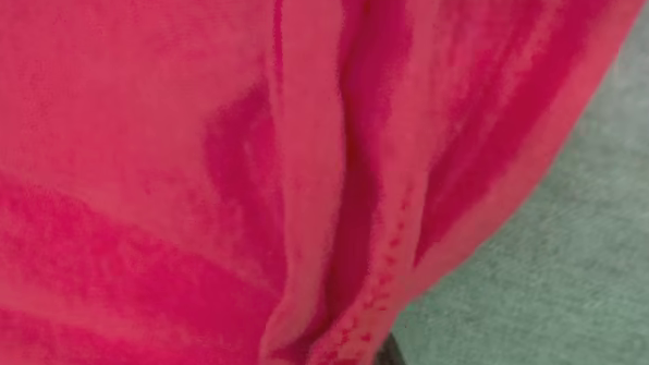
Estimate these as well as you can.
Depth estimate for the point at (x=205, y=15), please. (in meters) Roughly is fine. Close to 0.10 m.
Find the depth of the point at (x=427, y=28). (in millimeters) I'd say 85 mm.
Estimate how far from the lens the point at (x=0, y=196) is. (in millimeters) It's about 111 mm away.
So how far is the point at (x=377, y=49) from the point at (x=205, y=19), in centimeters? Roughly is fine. They're about 3 cm apart.
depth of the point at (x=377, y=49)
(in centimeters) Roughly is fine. Its depth is about 9 cm.
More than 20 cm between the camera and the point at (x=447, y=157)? No.
